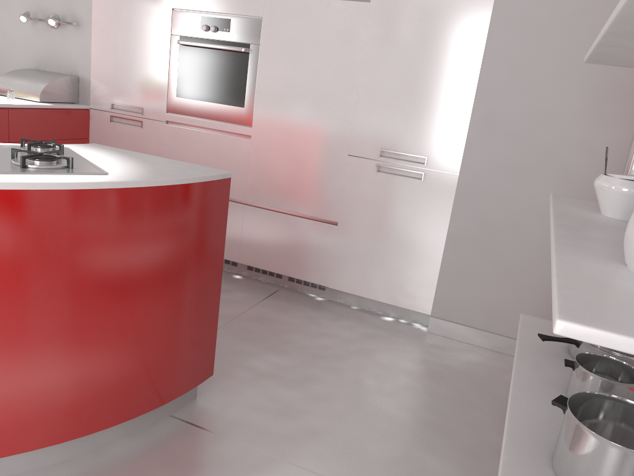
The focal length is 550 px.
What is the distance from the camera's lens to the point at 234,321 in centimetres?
279

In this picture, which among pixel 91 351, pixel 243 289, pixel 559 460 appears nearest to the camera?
pixel 559 460

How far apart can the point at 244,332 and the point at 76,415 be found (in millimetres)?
1119

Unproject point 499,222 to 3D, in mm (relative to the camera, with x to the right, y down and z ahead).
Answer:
(911, -76, 2745)

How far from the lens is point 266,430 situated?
1965 mm

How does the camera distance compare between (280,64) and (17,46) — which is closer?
(280,64)

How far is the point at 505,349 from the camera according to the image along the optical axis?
9.32 ft

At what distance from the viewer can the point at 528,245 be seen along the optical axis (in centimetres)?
271

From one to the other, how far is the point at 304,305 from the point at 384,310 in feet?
1.49

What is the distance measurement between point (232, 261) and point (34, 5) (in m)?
2.12

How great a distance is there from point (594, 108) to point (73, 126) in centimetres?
298

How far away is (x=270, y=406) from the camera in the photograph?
6.93ft

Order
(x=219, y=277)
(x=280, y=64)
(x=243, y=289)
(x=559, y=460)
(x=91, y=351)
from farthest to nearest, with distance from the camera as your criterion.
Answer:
(x=243, y=289), (x=280, y=64), (x=219, y=277), (x=91, y=351), (x=559, y=460)

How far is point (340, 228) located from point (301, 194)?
30cm

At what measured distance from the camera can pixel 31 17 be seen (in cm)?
361

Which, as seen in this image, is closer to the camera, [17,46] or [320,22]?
[320,22]

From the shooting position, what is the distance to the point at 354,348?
8.79 feet

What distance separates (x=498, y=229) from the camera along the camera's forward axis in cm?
275

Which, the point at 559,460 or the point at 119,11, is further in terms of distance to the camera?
the point at 119,11

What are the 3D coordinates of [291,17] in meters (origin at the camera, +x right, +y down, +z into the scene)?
(-0.13, -1.18, 2.94)

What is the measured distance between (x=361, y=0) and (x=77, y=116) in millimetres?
1936

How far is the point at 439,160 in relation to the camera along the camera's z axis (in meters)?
2.80

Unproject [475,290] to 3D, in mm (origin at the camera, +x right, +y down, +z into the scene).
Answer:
(824, 272, 2859)
